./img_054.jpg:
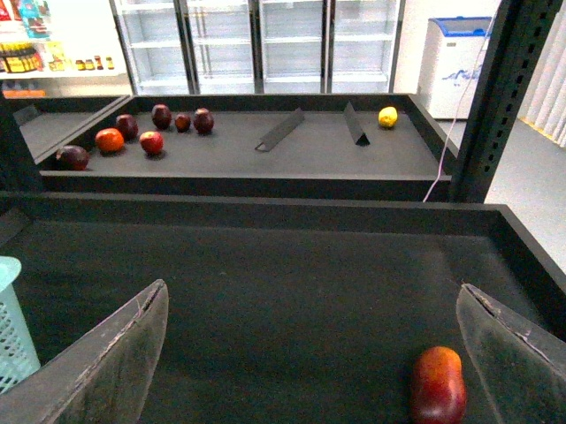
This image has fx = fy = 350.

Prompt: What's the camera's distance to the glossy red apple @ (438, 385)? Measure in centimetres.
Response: 43.8 cm

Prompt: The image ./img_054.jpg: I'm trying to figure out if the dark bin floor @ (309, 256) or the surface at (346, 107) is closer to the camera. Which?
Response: The dark bin floor @ (309, 256)

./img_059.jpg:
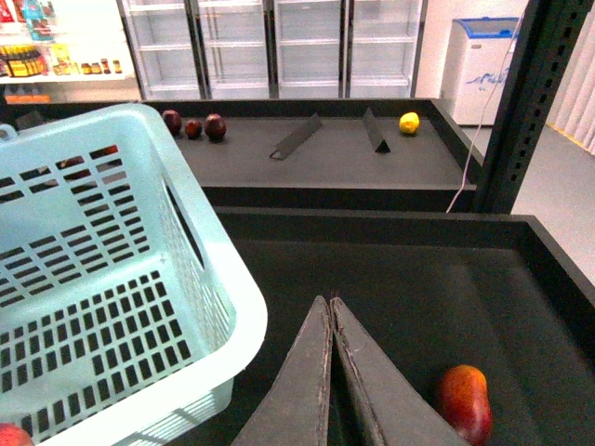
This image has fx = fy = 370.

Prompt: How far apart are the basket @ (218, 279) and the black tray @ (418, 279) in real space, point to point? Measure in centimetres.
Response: 56.0 cm

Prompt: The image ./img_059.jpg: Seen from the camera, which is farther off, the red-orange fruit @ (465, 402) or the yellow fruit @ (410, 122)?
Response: The yellow fruit

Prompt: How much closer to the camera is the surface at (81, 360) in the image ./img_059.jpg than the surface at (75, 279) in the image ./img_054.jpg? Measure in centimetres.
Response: 31.1 cm

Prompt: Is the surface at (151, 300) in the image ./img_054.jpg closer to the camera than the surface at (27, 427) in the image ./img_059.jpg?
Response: Yep

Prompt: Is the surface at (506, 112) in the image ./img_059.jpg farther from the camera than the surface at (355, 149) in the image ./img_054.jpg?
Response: Nope

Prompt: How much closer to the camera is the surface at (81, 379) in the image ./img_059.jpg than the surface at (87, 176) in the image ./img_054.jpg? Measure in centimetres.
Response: 54.8 cm

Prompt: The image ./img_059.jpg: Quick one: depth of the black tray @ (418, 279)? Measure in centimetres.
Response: 70.0 cm

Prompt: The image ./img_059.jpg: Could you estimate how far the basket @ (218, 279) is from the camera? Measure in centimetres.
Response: 21.8 cm

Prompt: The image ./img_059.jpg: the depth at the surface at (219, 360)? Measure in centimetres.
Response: 18.2 cm

